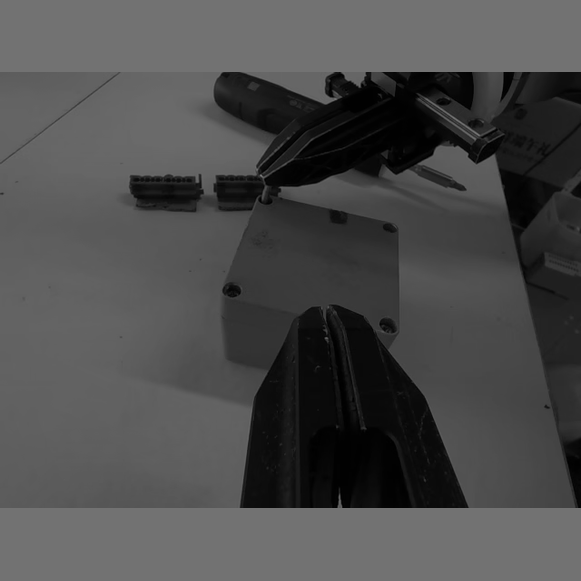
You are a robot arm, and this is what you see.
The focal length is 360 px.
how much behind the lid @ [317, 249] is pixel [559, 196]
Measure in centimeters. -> 95.7
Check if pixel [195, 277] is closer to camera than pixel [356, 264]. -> No
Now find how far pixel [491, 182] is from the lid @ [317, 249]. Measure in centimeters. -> 25.3
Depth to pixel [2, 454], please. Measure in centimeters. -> 15.5
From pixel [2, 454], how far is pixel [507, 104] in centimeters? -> 29.8
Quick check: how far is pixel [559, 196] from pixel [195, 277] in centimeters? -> 132.1
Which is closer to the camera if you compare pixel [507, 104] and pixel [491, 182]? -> pixel [507, 104]
